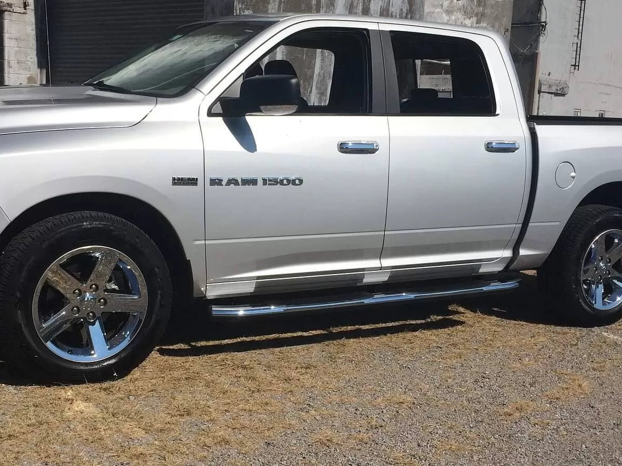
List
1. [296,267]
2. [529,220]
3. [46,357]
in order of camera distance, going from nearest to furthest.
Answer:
[46,357]
[296,267]
[529,220]

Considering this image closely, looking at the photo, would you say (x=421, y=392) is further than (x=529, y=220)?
No

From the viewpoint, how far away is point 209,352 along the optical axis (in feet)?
17.2

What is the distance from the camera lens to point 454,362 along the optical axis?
17.6 feet

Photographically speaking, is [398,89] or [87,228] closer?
[87,228]

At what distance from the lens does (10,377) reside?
450cm

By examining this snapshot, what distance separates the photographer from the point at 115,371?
14.9 ft

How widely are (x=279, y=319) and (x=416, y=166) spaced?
1.49m

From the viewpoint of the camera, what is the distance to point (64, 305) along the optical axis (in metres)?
4.40

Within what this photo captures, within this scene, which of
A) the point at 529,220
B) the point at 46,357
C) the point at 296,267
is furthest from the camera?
the point at 529,220

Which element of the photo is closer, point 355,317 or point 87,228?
point 87,228

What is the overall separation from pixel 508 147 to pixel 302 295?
161cm

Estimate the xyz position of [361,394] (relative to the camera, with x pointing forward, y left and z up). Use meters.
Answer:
(4.68, -0.26, -0.83)

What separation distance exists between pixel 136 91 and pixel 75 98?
18.6 inches

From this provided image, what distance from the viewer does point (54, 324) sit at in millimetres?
4343

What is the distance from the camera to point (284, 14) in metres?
5.40

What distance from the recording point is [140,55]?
5.85m

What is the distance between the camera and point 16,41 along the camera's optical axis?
15914 mm

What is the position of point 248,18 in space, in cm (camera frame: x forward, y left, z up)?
(556, 38, 131)

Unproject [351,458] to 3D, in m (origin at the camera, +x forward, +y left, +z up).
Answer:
(3.83, -0.17, -0.96)

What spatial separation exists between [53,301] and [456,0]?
57.4 feet

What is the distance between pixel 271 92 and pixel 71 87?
134cm

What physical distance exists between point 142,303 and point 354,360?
136 cm
